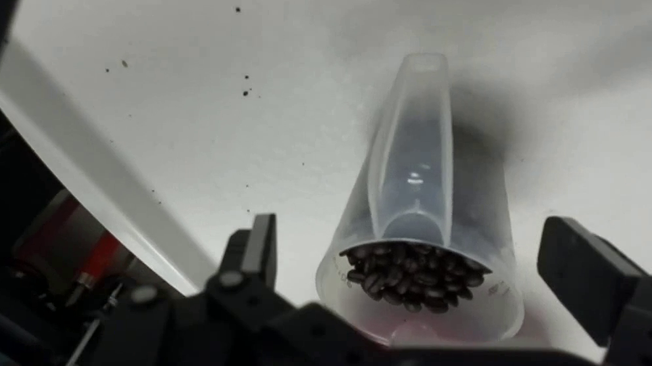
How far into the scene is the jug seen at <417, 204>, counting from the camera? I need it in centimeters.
17.5 centimeters
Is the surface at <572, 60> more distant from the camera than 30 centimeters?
No
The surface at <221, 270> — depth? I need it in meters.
0.127 meters
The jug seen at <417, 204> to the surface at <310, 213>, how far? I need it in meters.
0.146 meters
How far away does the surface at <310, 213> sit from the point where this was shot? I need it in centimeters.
31.4 centimeters
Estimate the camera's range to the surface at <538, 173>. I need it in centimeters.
25.1 centimeters
